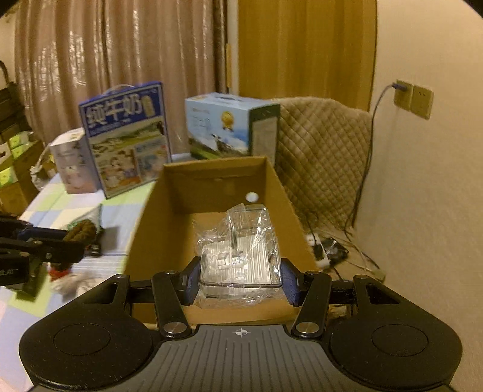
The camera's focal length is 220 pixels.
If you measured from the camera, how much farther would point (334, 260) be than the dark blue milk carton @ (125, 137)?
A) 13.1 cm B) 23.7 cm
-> B
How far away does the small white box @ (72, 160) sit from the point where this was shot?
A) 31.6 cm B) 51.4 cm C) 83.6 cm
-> B
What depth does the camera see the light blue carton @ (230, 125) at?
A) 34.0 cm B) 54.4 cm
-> B
